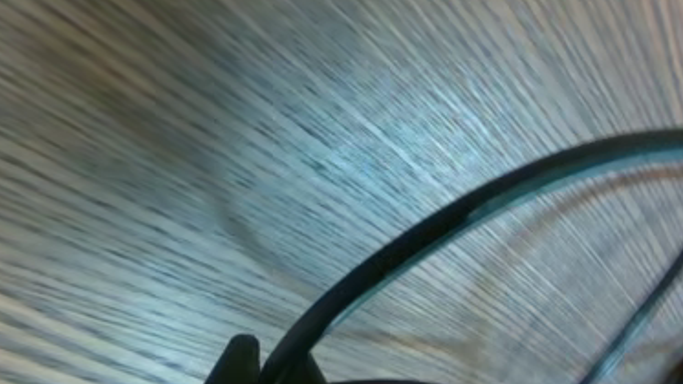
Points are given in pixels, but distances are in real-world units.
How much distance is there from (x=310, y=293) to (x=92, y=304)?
0.154ft

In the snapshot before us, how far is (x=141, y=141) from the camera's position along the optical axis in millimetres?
91

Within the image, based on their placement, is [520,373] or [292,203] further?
[520,373]

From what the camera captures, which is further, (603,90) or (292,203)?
(603,90)

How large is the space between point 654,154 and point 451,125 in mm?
71

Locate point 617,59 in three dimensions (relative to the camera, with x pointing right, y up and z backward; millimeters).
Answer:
(58, 28, -131)

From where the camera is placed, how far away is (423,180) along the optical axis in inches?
4.98

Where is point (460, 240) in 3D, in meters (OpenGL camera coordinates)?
(0.028, -0.011, -0.146)

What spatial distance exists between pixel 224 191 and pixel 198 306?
2.9 centimetres

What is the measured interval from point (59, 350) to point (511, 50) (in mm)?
104

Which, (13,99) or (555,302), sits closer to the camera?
(13,99)

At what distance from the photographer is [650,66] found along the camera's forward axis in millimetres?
138

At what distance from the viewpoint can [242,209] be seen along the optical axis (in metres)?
0.11

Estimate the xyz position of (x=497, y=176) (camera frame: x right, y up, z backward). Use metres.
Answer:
(0.034, 0.004, -0.137)

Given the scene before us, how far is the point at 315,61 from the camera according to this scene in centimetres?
9.7

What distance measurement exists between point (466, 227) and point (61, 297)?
0.290 feet

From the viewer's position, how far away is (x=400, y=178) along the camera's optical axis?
123 mm

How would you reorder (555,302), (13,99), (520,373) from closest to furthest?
(13,99) → (555,302) → (520,373)

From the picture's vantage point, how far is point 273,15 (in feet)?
0.29

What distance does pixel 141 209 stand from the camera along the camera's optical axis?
99 mm

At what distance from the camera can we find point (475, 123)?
0.12m

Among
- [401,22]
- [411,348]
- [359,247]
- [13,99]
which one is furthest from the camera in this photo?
[411,348]
